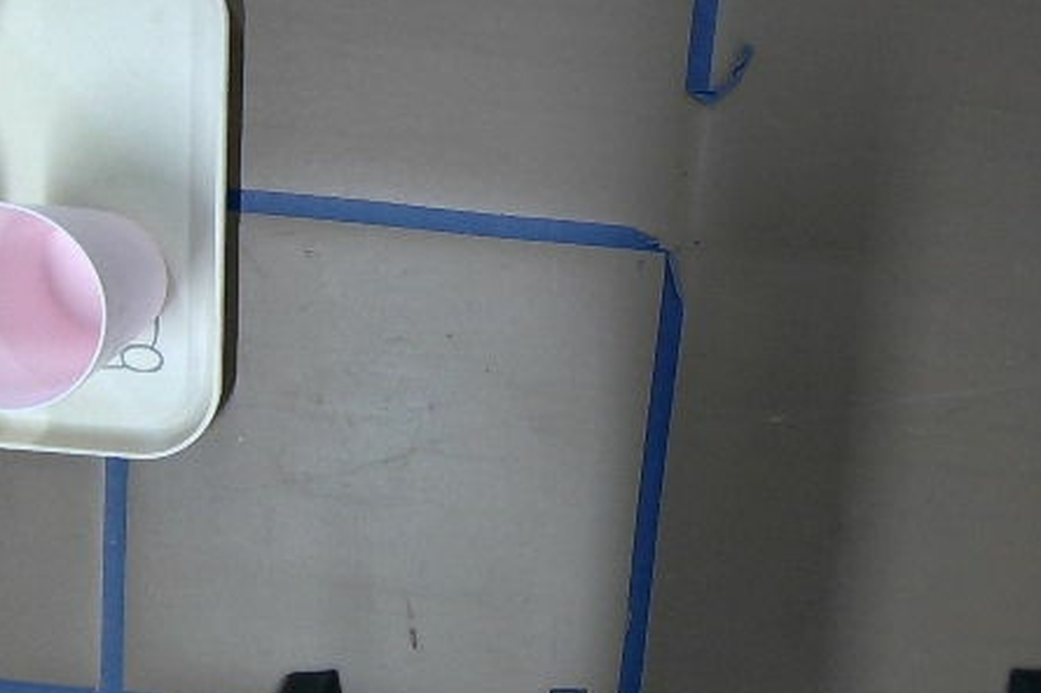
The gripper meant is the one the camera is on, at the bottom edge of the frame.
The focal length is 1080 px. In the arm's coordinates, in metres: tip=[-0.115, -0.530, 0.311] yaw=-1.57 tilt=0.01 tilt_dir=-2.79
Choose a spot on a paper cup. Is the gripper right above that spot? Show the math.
Paper cup: pixel (19, 298)
Going straight down, the gripper lands at: (630, 342)
Error right in the image: about -0.255 m
Error up in the image: about 0.027 m
Image right, in the arm's axes = (cos(yaw), sin(yaw)) = (cos(-1.57), sin(-1.57)) = (0.001, -1.000)
Image up, in the arm's axes = (-sin(yaw), cos(yaw)) = (1.000, 0.001)
Move = error right * image right + error up * image up = -0.255 * (0.001, -1.000) + 0.027 * (1.000, 0.001) = (0.027, 0.255) m
Goal = tip + move = (-0.115, -0.530) + (0.027, 0.255) = (-0.088, -0.275) m
Distance to move = sqrt(0.027^2 + 0.255^2) = 0.256 m
Lined up (within 0.02 m)? 0.256 >= 0.02, so no
